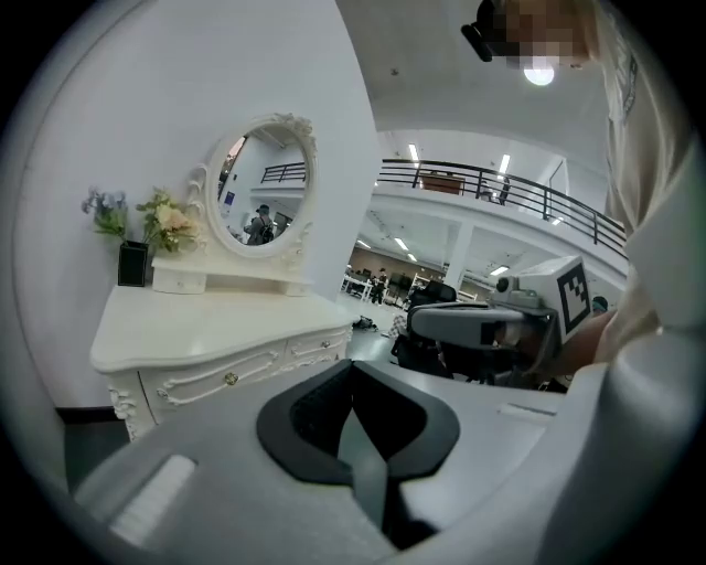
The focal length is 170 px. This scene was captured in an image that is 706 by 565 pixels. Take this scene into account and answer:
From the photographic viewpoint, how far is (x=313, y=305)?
0.848 m

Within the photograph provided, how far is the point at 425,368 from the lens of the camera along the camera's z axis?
1.153 metres

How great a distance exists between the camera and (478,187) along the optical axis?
260.4cm

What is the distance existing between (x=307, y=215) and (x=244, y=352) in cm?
77.5

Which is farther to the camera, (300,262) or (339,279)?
(339,279)

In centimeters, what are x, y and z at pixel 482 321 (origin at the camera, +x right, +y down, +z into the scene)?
(10.6, 3.4, 11.4)

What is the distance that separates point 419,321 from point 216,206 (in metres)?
0.747

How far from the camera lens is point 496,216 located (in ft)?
7.640

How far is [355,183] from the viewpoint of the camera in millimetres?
1205

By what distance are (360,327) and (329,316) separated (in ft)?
7.758

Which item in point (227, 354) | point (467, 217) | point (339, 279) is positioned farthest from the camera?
point (467, 217)

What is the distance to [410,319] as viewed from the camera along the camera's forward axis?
0.483 ft

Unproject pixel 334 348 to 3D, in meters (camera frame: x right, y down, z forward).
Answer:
(-0.085, 0.330, 0.770)

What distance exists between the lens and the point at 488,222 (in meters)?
2.405

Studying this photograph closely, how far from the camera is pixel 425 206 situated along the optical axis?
2910mm

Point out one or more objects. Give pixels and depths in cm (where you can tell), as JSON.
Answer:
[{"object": "oval mirror", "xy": [260, 189]}, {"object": "drawers", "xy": [237, 376], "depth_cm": 35.3}]

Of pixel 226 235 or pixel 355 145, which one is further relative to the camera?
pixel 355 145

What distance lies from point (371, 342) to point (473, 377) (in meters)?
2.490
